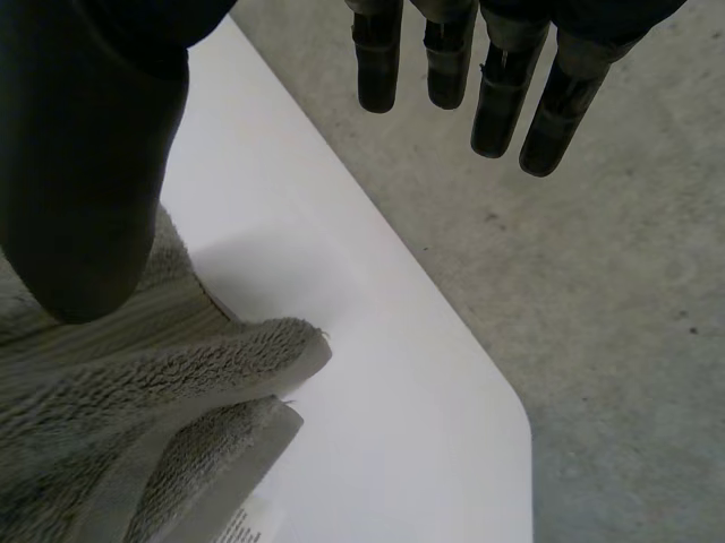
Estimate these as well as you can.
(1) Compare the point at (717,395) with the point at (363,341): which one is closer to the camera?
Options: the point at (717,395) | the point at (363,341)
Solution: the point at (363,341)
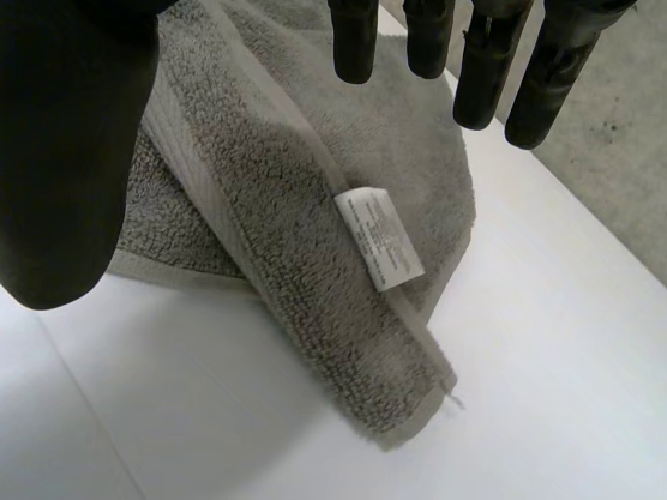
(2) Compare the point at (196,134) with the point at (463,266): which one is closer to the camera?
Options: the point at (196,134) | the point at (463,266)
Solution: the point at (196,134)
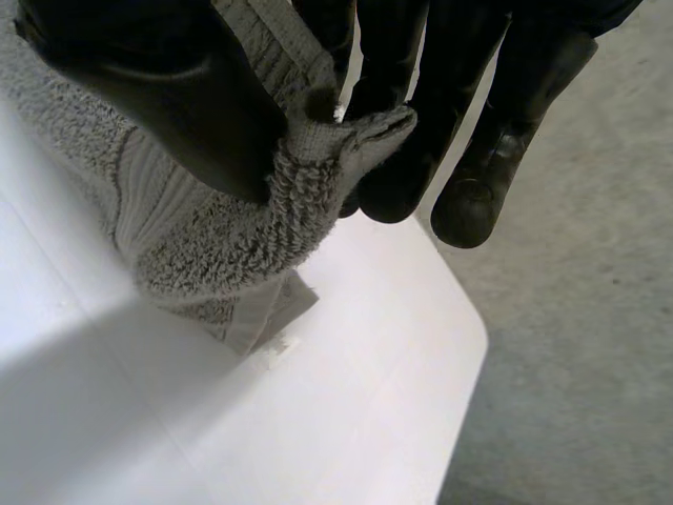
(3) Compare the point at (69,381) with the point at (610,468): which one is closer to the camera?
Options: the point at (69,381) | the point at (610,468)
Solution: the point at (69,381)
